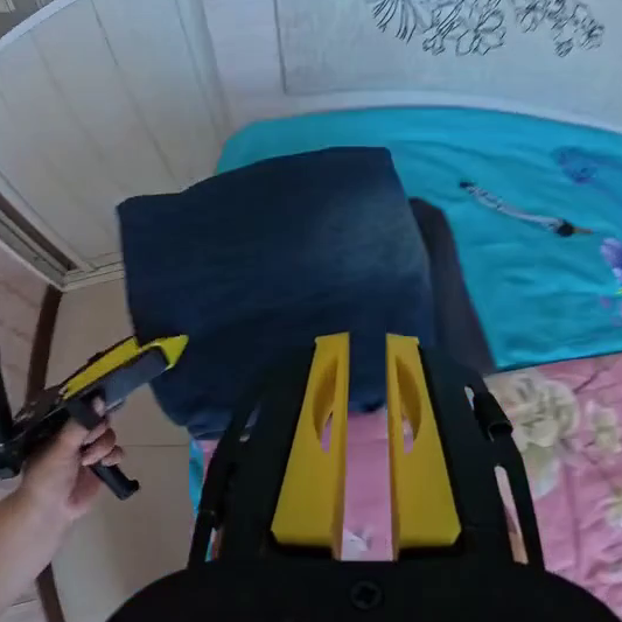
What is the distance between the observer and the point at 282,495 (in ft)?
0.213

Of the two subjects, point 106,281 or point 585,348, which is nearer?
point 585,348

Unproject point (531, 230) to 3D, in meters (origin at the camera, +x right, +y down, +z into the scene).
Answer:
(0.346, -0.138, 0.437)

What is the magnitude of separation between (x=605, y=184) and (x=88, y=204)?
1.426m

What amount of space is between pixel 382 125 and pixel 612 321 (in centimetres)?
51.5

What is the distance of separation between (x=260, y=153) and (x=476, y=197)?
1.220ft

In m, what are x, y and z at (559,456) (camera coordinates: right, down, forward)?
(0.290, 0.171, 0.286)

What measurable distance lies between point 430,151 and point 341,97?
7.71 inches

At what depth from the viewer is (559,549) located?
0.236 metres

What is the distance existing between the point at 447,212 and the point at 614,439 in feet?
1.332

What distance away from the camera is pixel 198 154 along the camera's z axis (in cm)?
84.0

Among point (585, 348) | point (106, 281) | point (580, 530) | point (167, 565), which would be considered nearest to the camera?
point (580, 530)

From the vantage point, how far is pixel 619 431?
27.9cm

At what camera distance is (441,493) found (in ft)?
0.195

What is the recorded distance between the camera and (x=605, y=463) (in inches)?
10.47

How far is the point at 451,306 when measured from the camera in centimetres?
34.2

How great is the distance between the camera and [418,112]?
542 millimetres

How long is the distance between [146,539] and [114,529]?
0.439 ft

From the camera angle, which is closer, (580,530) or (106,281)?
(580,530)

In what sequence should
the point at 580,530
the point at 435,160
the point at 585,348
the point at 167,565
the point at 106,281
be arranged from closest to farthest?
1. the point at 580,530
2. the point at 585,348
3. the point at 435,160
4. the point at 167,565
5. the point at 106,281

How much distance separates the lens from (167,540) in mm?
848

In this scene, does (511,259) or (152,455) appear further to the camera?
(152,455)

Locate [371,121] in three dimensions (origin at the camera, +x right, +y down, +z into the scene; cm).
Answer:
(10.0, -35.1, 54.6)
